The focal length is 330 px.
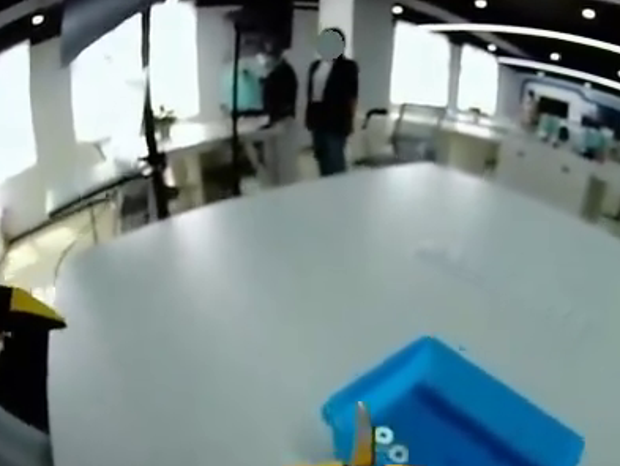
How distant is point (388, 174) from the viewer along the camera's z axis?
3.179ft

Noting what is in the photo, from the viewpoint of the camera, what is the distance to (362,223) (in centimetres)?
63.0

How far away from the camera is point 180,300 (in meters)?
0.42

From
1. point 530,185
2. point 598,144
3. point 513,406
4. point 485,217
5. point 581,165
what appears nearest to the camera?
point 513,406

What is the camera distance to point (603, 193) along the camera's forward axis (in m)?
2.02

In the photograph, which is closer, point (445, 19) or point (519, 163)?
point (519, 163)

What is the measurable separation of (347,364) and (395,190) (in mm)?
591

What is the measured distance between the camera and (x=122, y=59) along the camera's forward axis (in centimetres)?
285.5

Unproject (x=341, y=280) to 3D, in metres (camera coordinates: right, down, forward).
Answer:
(0.043, 0.065, 0.451)

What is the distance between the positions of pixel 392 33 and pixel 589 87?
327.2 centimetres

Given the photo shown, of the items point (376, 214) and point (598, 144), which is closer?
point (376, 214)

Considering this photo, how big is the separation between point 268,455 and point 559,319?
0.40 metres

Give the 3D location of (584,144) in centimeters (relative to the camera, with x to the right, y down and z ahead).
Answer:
(375.8, -151.4, 346.2)

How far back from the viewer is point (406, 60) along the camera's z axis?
13.632 ft

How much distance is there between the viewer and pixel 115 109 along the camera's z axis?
2915mm

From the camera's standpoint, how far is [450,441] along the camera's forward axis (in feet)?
0.71

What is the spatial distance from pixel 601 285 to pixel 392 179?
618mm

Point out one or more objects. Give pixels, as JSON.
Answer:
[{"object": "tweezers", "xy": [362, 441]}]
